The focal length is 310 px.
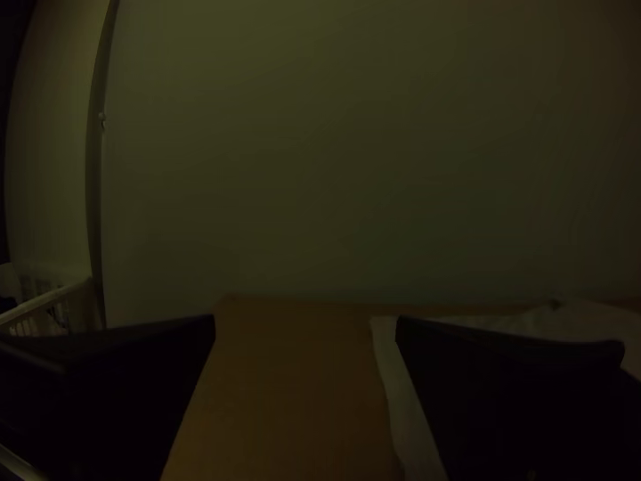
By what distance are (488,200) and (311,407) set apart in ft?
1.635

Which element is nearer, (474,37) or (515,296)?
(474,37)

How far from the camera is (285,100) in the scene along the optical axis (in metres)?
0.526

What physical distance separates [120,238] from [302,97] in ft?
1.657

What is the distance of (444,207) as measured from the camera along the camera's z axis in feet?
1.803

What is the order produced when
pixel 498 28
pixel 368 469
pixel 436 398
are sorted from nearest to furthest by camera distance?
pixel 436 398
pixel 368 469
pixel 498 28

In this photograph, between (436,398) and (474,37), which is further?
(474,37)

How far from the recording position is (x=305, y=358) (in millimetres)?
355

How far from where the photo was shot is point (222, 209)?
575 mm

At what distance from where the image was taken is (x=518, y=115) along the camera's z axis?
500mm

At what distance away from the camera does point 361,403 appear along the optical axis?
27.1 cm

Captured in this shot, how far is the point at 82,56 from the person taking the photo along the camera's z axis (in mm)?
506

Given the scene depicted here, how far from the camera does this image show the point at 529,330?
40.0cm

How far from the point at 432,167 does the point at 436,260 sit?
17.7 centimetres

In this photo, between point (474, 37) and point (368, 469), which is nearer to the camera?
point (368, 469)

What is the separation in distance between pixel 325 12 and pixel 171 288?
0.665 metres

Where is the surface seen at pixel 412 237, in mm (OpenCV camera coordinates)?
(174, -6, 564)

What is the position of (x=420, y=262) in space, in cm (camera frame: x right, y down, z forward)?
(19.3, 4.2, 57.2)

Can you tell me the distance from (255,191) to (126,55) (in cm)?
47.4

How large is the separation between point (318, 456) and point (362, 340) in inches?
8.33

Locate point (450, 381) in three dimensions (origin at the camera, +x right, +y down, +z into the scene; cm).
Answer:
(3.5, 3.8, 7.1)

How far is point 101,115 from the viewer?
546 mm

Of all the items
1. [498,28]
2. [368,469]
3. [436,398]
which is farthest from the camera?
[498,28]
